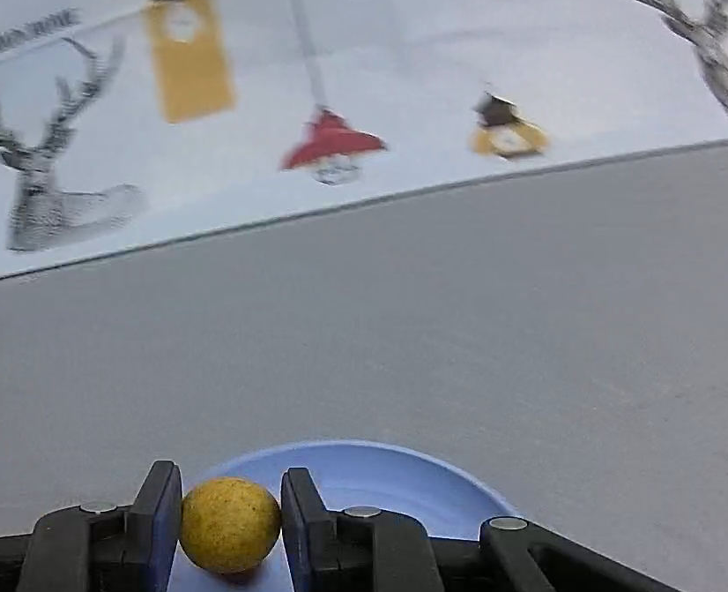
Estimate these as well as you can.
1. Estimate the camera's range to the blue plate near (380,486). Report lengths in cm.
It's about 28.3 centimetres away.
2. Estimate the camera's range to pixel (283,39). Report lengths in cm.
It's about 50.9 centimetres away.
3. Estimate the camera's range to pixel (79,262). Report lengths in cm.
It's about 46.5 centimetres away.
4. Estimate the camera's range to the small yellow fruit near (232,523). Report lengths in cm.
It's about 12.1 centimetres away.
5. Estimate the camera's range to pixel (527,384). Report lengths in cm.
It's about 33.1 centimetres away.
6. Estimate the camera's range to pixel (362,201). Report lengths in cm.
It's about 47.0 centimetres away.
